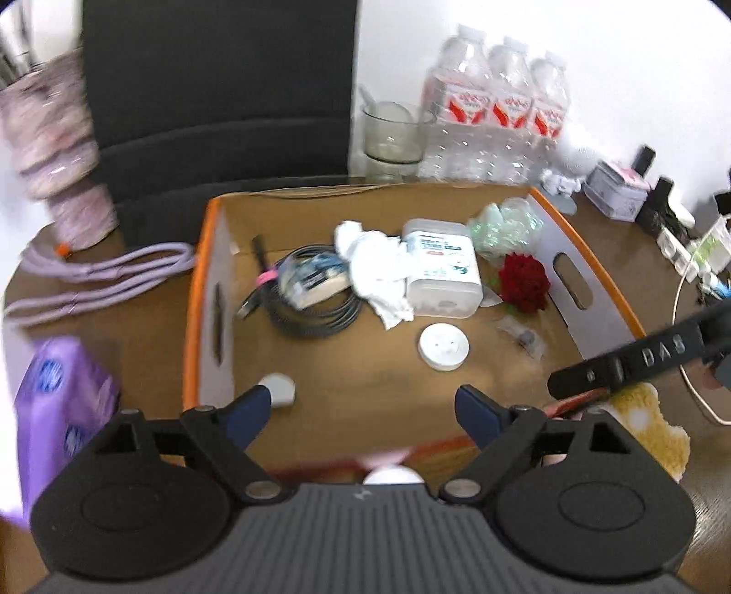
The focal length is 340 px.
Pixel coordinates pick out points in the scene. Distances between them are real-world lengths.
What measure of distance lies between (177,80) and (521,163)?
0.438 m

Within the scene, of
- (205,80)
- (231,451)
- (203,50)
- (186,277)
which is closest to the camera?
(231,451)

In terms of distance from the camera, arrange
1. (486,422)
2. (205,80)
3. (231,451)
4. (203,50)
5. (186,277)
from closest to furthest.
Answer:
(231,451) → (486,422) → (203,50) → (205,80) → (186,277)

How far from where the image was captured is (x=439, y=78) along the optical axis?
0.329 metres

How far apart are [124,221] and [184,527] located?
1.179 feet

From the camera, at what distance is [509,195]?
1.088 feet

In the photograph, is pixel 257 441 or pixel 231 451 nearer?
pixel 231 451

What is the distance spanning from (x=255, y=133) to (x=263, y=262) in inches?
4.74

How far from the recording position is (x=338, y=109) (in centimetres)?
26.8

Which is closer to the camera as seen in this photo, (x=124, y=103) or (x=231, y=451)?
(x=231, y=451)

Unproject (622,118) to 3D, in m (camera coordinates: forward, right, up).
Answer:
(0.394, 0.445, 0.324)

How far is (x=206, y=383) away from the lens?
0.179m

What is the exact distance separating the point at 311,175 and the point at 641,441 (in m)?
0.370

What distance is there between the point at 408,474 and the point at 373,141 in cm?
35.4

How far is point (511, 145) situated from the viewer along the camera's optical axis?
38.7 cm

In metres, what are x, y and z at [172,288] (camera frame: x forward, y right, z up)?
(0.292, -0.185, 0.018)

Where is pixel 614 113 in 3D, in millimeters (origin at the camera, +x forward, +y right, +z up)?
(387, 417, 324)

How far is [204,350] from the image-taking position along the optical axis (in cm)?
18.9

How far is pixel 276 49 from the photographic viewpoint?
21.5 centimetres

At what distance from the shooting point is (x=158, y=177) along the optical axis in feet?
0.893

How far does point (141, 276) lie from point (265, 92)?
0.686 feet

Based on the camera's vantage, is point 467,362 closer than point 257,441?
No

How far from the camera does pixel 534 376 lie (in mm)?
266
